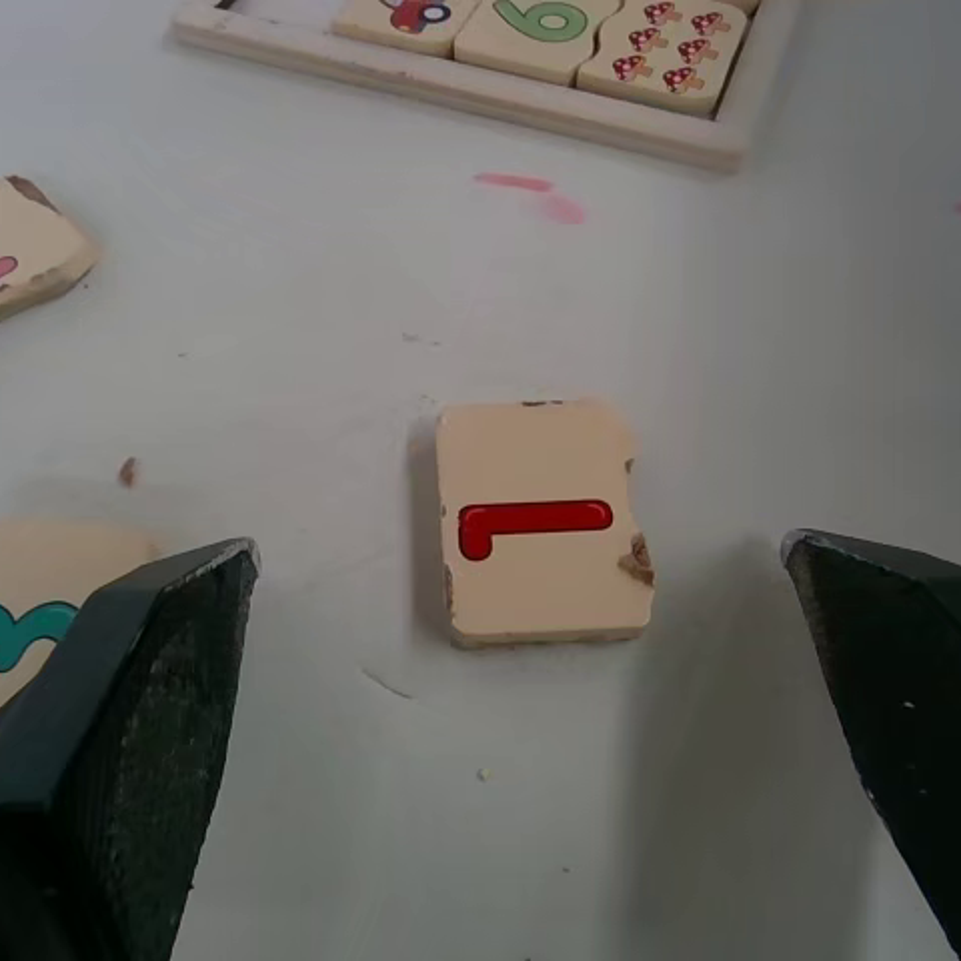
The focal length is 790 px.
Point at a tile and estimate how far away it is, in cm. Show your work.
Location: (545, 559)
Endpoints: (441, 528), (631, 517)
Size in pixels = sqrt((631 - 441)^2 + (528 - 517)^2) = 190 px
Real size: about 2.5 cm
Depth = focal length * real size / size in pixels = 790 * 2.5 / 190 = 10.4 cm
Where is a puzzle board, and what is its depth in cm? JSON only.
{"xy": [287, 35], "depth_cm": 16.6}
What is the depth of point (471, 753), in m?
0.095
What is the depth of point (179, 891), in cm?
7.4
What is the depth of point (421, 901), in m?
0.087
